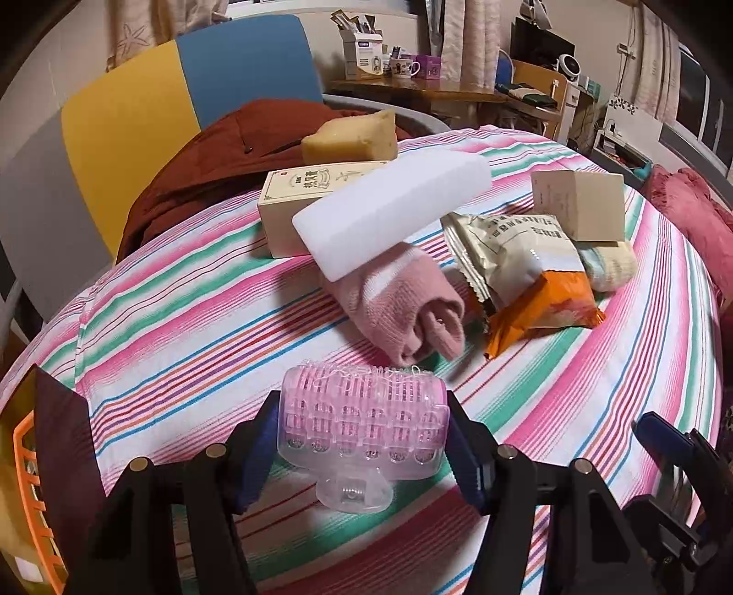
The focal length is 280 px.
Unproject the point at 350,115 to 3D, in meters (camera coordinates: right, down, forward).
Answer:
(-0.016, -0.310, 0.344)

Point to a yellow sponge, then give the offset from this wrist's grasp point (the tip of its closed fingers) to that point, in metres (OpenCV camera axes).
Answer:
(352,135), offset (-0.006, -0.177, 0.054)

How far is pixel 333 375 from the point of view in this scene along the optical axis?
10.4 centimetres

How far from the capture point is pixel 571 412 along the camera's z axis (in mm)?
116

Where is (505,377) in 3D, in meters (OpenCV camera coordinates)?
(0.077, 0.031, 0.134)

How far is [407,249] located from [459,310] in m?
0.038

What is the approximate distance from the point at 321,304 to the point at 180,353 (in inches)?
3.78

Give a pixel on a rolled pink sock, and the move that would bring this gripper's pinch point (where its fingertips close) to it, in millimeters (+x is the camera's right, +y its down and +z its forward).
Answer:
[407,306], offset (20, -40, -11)

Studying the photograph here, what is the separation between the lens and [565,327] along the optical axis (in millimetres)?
149

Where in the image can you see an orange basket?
(32,494)

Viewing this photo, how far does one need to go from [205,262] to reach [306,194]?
0.338 feet

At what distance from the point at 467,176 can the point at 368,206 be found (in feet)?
0.168

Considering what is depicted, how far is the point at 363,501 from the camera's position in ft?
0.313

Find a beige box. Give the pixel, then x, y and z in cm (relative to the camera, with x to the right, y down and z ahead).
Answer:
(582, 201), at (14.9, -7.9, 13.2)

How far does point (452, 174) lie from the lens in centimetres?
11.3

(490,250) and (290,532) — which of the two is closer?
(290,532)

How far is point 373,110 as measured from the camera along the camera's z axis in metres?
0.533

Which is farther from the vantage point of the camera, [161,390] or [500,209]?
[500,209]

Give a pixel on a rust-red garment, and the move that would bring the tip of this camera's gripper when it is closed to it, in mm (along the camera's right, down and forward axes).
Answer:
(201,165), offset (-182, -211, 118)

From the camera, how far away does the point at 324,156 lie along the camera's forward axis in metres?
0.198

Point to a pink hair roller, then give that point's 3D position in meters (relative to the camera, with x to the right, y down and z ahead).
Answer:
(361, 420), at (0.000, 0.036, 0.096)

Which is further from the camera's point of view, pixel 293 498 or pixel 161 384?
pixel 161 384

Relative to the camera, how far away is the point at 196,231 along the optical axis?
0.738ft
